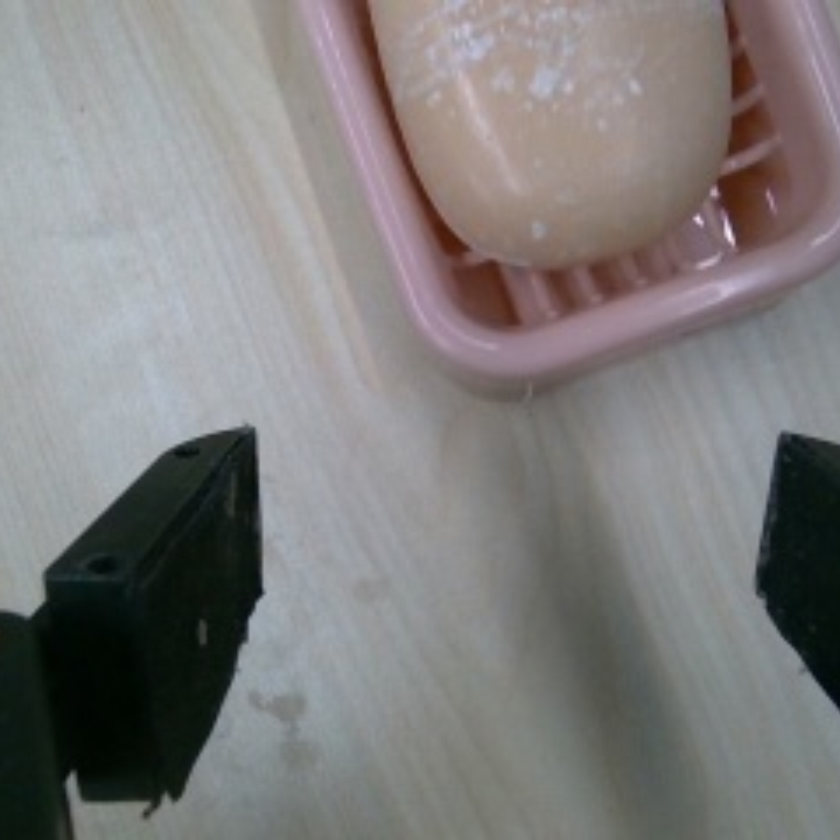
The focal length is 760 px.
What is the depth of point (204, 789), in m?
0.166
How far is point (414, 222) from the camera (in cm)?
13.2
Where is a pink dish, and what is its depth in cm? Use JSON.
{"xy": [764, 253], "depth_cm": 12.7}
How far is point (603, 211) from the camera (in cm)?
12.1
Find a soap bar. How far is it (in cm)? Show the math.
Location: (558, 96)
Endpoints: (404, 134), (726, 134)
Apparent span = 726 − 404 = 322 px
Physical span ≈ 5.2 cm
Depth = focal length × physical span / apparent span = 760 × 5.2 / 322 = 12.3 cm
